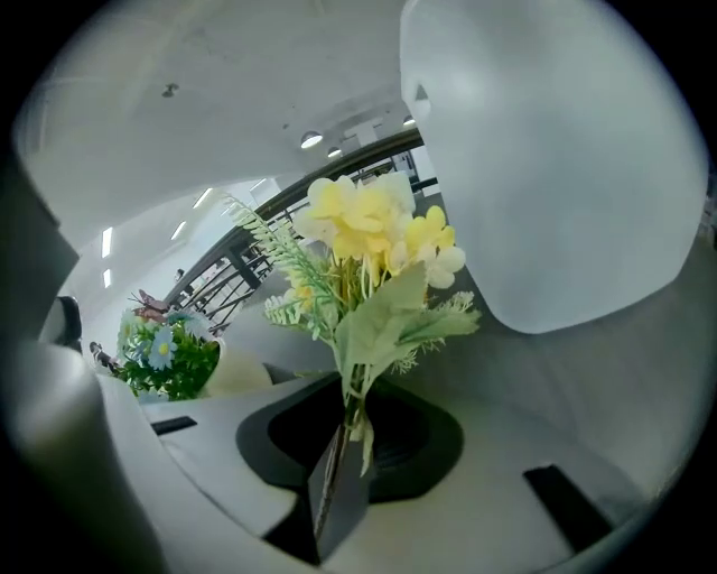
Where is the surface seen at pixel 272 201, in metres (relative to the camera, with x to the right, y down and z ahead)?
(-0.372, -0.372, 0.649)

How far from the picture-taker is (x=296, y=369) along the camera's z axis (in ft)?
0.79

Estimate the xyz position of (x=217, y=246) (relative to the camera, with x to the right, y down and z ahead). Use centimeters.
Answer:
(-78.4, -22.6, 77.5)

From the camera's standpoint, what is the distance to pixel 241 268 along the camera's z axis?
0.91 meters

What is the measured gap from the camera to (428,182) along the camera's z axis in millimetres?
614

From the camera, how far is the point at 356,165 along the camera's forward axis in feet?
1.86

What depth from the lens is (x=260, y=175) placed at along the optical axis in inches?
128.38

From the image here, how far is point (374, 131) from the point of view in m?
4.51

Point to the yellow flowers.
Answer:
[375, 242]

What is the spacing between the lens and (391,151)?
0.53 metres

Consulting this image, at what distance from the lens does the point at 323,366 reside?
0.23 m
